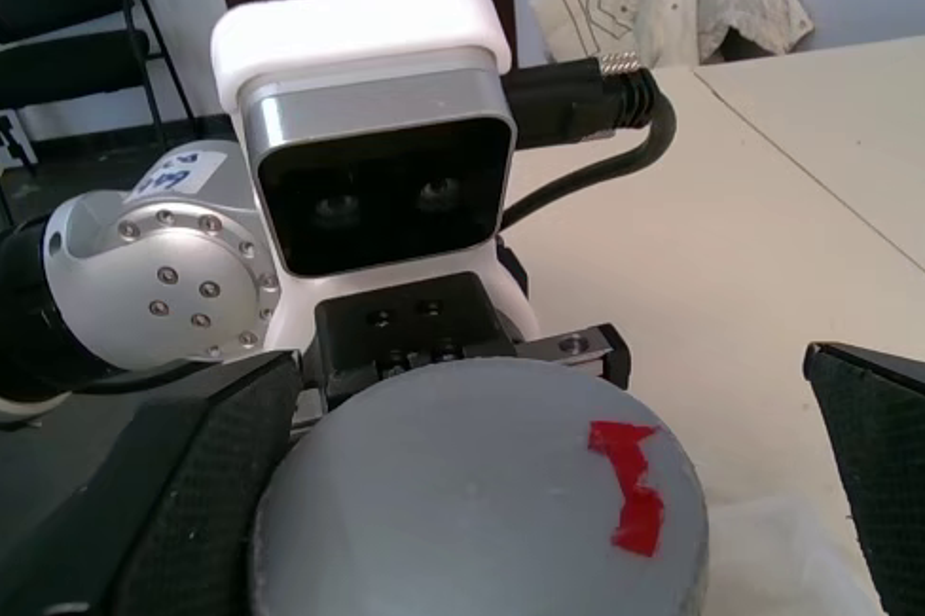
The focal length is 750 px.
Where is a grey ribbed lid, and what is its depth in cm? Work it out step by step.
Position in the image: (484, 588)
Opposite edges: (253, 563), (706, 563)
Apparent size = 706 - 253 = 453 px
Physical size: about 4.6 cm
Distance = focal length * physical size / apparent size = 750 * 4.6 / 453 = 7.6 cm
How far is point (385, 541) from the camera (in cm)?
7.6
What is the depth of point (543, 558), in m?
0.072
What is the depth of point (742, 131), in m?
0.576
